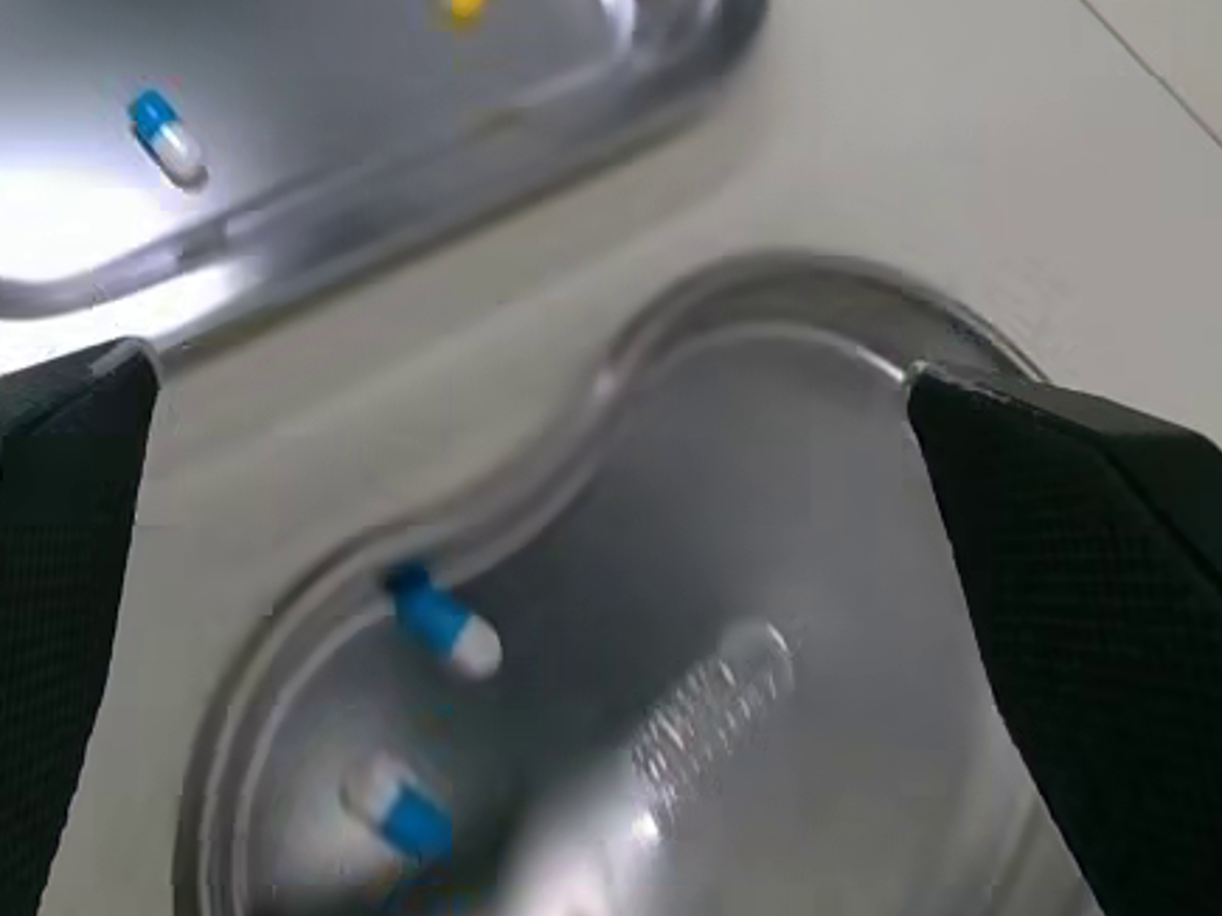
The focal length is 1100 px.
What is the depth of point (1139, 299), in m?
0.248
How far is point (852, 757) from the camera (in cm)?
19.1
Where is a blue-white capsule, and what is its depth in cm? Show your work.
Pixel: (155, 119)
Edge pixels: (139, 99), (198, 184)
Apparent size = sqrt((198 - 139)^2 + (184 - 99)^2) = 103 px
Physical size ≈ 2.1 cm
Distance = focal length * physical size / apparent size = 1100 * 2.1 / 103 = 22.4 cm
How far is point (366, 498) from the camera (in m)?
0.195
